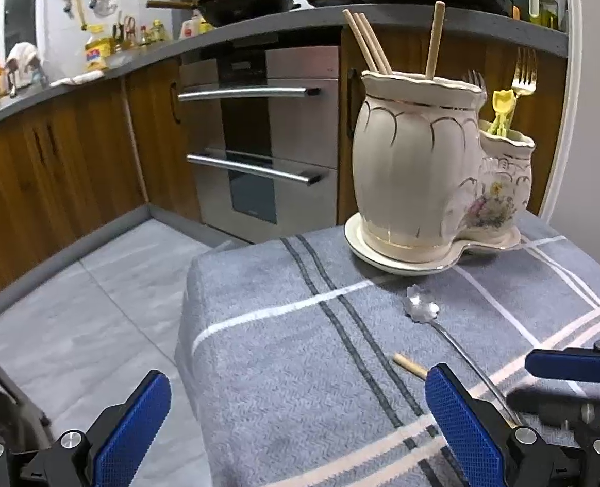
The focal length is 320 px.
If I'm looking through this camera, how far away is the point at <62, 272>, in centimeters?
The camera is 115 centimeters from the point at <62, 272>.
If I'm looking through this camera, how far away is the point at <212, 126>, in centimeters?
The camera is 92 centimeters from the point at <212, 126>.
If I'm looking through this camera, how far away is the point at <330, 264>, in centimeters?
The camera is 27 centimeters from the point at <330, 264>.
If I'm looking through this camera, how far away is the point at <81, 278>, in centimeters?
The camera is 111 centimeters from the point at <81, 278>.
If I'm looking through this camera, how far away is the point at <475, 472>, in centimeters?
The camera is 6 centimeters from the point at <475, 472>.
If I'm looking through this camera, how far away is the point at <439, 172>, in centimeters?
The camera is 18 centimeters from the point at <439, 172>.
